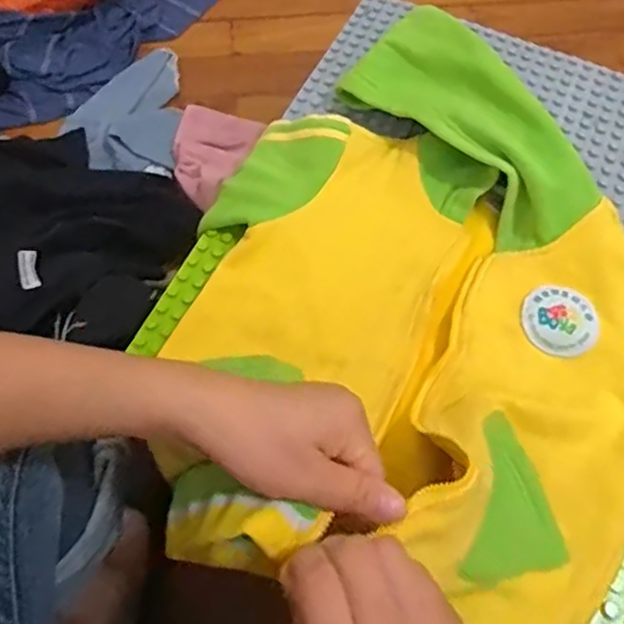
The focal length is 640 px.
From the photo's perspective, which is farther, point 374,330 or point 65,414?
point 374,330

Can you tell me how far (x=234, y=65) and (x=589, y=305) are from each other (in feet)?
2.46

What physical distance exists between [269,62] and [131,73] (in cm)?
23.0

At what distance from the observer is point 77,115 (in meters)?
0.94

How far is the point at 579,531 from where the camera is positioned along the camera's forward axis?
1.511 feet

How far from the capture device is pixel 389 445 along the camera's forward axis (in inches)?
19.27

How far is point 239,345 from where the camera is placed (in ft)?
1.70

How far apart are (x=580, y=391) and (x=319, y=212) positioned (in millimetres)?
249

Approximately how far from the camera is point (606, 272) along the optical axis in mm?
512

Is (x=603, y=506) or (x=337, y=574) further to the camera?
(x=603, y=506)

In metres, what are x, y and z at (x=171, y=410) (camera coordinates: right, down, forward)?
(-0.069, 0.045, 0.337)

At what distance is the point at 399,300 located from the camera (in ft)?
1.75

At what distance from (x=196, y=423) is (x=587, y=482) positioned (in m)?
0.29

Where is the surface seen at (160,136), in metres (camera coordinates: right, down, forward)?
(-0.230, -0.271, 0.949)

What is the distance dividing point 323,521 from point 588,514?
0.688 ft

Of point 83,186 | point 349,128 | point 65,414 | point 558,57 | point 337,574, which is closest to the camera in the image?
point 337,574

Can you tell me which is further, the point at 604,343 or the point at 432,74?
the point at 432,74

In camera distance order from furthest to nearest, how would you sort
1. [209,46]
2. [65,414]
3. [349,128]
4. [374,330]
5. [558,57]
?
[209,46] > [558,57] > [349,128] > [374,330] > [65,414]

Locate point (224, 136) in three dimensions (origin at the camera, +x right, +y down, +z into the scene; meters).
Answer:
(-0.133, -0.273, 0.954)

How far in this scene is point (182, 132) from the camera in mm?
932

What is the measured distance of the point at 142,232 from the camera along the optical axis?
83.9cm

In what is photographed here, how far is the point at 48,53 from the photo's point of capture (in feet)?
3.18

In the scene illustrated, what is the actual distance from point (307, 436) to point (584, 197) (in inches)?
12.51
